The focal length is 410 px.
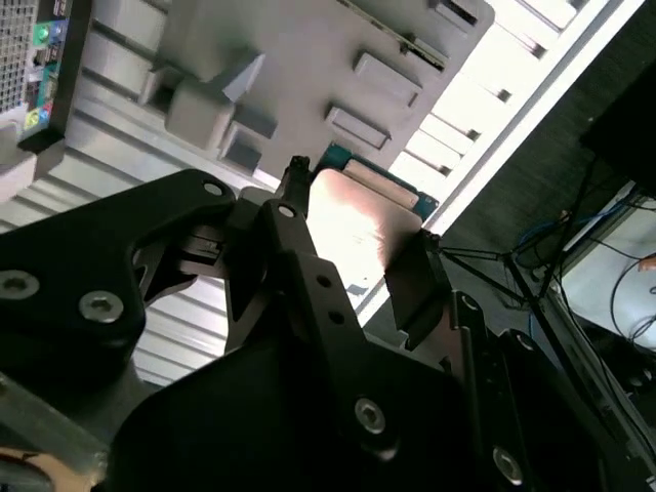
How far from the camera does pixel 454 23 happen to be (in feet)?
0.940

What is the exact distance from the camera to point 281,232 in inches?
3.87

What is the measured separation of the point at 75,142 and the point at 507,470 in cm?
42.8

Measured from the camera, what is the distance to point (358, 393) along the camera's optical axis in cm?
6.4

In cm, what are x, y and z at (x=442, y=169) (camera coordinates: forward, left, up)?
(38.3, -10.9, 7.0)

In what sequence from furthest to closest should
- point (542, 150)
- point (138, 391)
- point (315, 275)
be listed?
point (542, 150), point (315, 275), point (138, 391)

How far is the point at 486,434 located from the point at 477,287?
5.177 ft

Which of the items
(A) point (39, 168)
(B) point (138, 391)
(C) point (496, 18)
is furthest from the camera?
(A) point (39, 168)

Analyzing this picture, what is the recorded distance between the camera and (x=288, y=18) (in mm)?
308

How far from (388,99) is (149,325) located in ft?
1.279

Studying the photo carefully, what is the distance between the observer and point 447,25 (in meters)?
0.306

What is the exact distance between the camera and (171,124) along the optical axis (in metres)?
0.214

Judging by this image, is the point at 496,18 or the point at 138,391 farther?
the point at 496,18

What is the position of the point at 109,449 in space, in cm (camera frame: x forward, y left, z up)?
(5.6, 3.0, -2.8)

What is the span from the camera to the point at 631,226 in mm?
1189

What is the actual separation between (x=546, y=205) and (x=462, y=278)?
1.253 feet

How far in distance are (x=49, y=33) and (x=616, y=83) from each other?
4.376ft

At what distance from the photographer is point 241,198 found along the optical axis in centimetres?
11.5

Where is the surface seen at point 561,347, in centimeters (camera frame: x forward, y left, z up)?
(97.9, -57.1, -25.2)

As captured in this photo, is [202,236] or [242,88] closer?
[202,236]

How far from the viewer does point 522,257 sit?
1.362 meters

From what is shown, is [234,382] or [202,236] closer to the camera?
[234,382]

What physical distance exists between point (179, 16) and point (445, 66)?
0.206 meters
